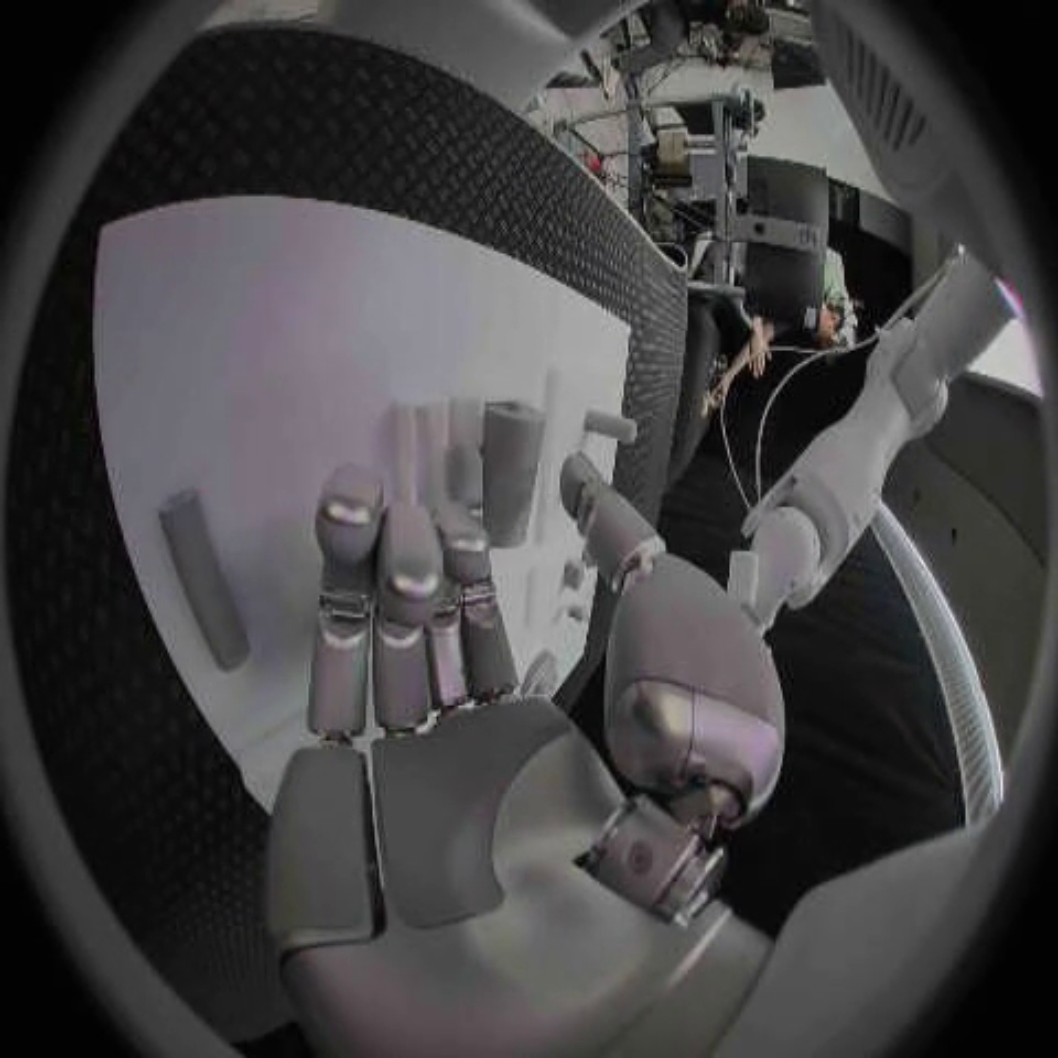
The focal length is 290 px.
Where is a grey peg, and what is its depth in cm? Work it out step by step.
Position in the image: (508, 470)
Edges: (484, 473), (536, 477)
Size in the image = √((536 − 484)² + (477 − 473)²) = 52 px
Physical size ≈ 2.7 cm
Distance = focal length × physical size ÷ size in the image = 290 × 2.7 ÷ 52 = 15.1 cm
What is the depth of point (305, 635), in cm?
10.3
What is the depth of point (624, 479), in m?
0.383
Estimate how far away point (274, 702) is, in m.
0.094
